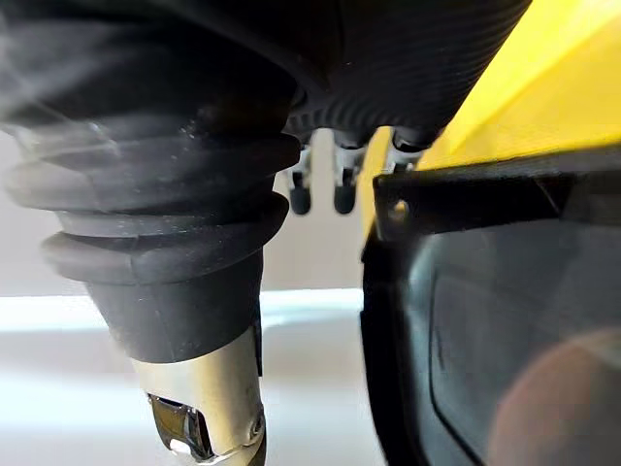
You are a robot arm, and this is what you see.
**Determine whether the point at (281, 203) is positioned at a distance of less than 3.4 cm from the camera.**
no

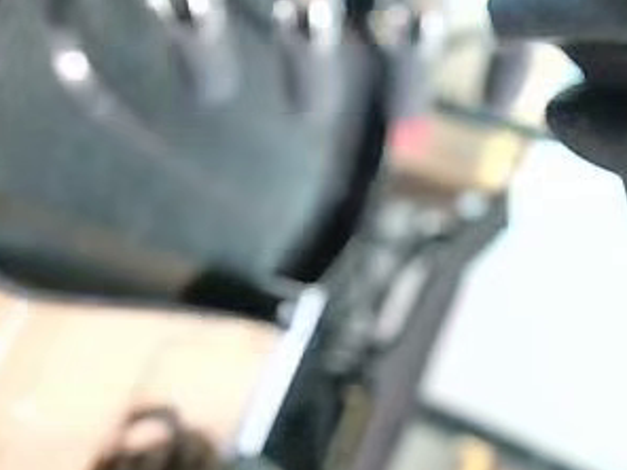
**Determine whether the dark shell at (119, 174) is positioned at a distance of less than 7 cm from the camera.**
no

